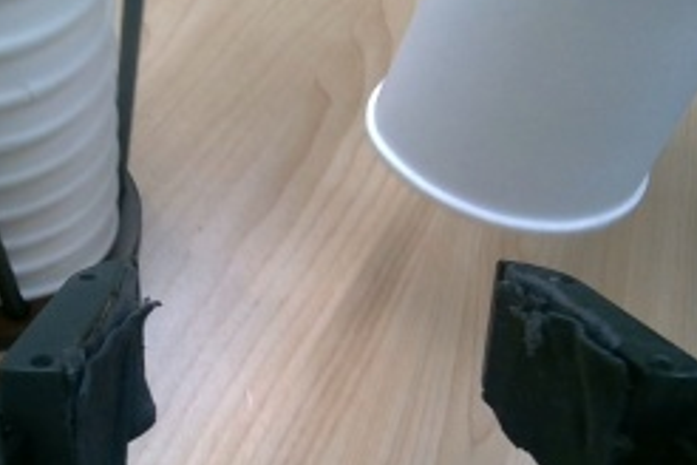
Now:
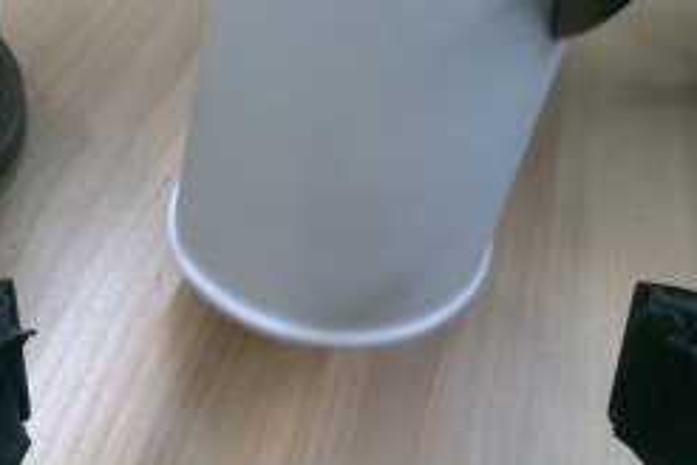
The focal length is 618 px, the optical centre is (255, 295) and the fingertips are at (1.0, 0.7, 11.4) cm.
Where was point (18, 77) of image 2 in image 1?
[137, 201]
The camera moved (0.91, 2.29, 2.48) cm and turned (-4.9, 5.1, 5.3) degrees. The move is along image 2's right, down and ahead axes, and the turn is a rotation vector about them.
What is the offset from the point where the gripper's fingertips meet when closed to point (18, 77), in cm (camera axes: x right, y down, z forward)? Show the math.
In image 1: (137, 201)
Lens distortion: small
Corrected for the turn = (137, 201) rotated by (4.9, -5.1, -5.3) degrees = (65, 158)
Parallax in y = 158 − 77 = 81 px
Pixels from centre = 158 − 295 = -137 px
Depth = (focal length × move down − pixels from centre × move ahead) / parallax = (618 × 2.29 − (-137) × 2.48) / 81 = (1415.22 − (-339.76)) / 81 = 1754.98 / 81 = 21.7 cm
Right of the camera = (x − centre x) × depth / focal length = (18 − 255) × 21.7 / 618 = -8.3 cm
Down from the camera = (y − centre y) × depth / focal length = (77 − 295) × 21.7 / 618 = -7.7 cm
Offset = (right, down, depth) − fingertips = (-8.3, -7.7, 21.7) − (1.0, 0.7, 11.4) = (-9.3, -8.4, 10.3) cm
If I closed now, would that point be between the fingertips? no
